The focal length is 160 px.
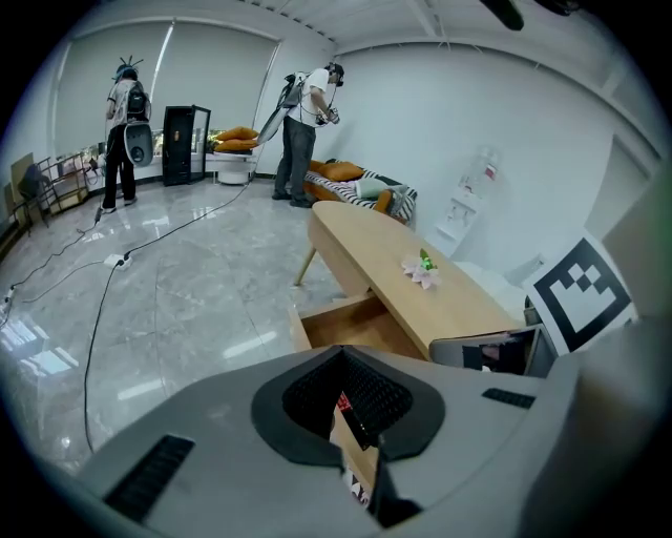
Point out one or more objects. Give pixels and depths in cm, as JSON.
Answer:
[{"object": "sofa", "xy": [357, 189], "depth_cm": 140.1}]

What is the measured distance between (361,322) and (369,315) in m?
0.028

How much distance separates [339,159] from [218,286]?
7.904 ft

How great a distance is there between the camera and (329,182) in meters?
1.647

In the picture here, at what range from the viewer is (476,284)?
48.7 centimetres

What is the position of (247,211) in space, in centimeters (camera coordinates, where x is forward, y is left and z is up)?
(131.4, 86.9, 53.7)

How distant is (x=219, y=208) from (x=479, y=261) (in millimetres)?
2555

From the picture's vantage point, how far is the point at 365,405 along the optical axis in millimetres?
75

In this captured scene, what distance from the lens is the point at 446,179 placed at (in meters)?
1.318

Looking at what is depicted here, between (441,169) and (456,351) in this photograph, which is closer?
(456,351)

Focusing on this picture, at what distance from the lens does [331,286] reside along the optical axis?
0.902 metres

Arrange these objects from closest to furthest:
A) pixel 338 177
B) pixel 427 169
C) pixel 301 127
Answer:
pixel 301 127 → pixel 427 169 → pixel 338 177

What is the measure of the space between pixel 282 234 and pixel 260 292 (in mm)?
607

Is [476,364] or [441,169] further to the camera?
[441,169]

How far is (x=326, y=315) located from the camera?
28.6cm

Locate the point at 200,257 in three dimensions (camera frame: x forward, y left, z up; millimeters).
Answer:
(726, 794, 63)

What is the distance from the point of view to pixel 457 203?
1105 mm

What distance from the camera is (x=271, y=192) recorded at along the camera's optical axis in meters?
1.921
